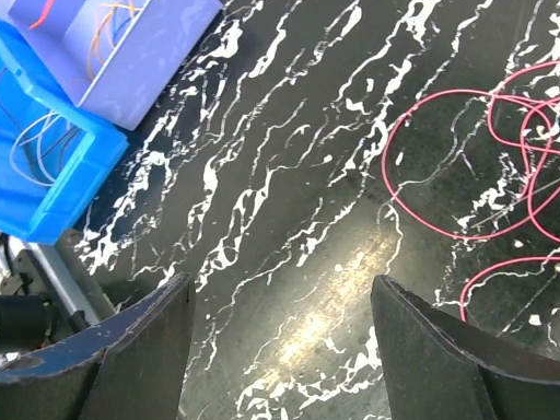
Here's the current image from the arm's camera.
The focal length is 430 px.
The distance between the lens and the point at <482, 386> is 2.6 inches.
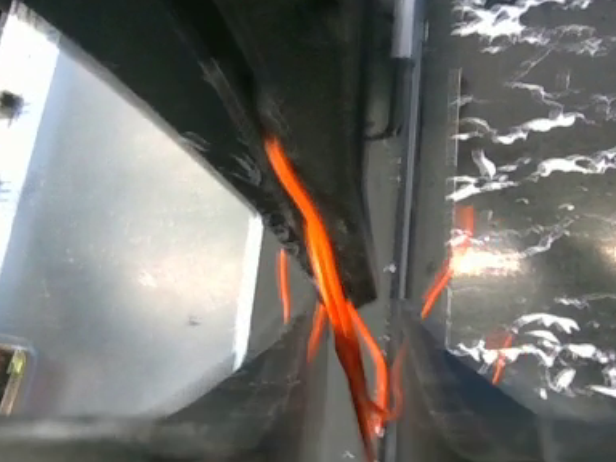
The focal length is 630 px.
The distance between the lens and the point at <93, 379> is 22.5 inches.
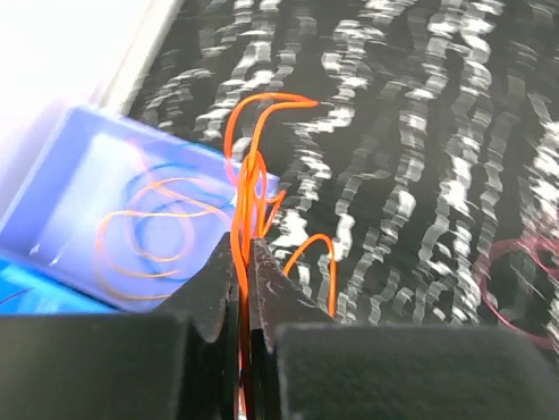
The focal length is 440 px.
The distance between the lens and the point at <371, 34> is 21.9 inches.
